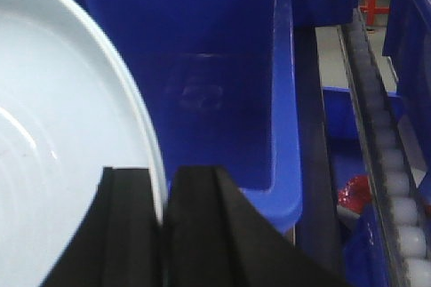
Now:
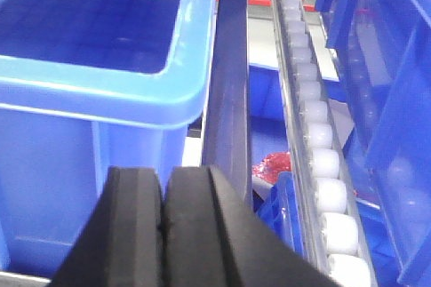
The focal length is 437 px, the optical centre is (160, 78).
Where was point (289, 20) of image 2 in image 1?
[359, 64]
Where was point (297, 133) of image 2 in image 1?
[376, 182]
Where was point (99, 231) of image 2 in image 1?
on the gripper
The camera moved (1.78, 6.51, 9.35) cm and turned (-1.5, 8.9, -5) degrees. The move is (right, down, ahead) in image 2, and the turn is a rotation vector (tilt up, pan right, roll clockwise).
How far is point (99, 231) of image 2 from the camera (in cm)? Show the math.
Same point in image 1: it moves with the camera, so can't triangulate
Depth by eye ≈ 8.6 cm
